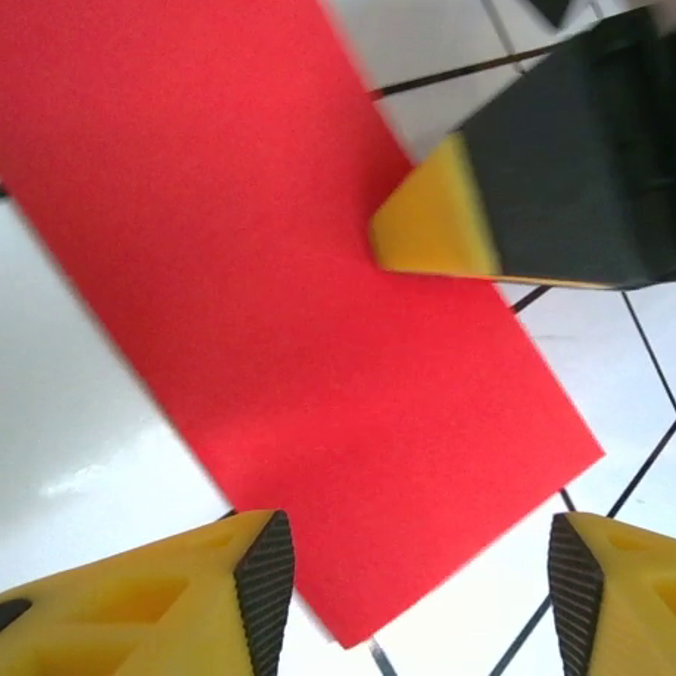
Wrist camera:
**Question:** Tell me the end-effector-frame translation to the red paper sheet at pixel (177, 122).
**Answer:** 0.064 m left, 0.053 m up, 0.090 m forward

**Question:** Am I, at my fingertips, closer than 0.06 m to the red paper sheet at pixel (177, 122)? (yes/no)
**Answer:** no

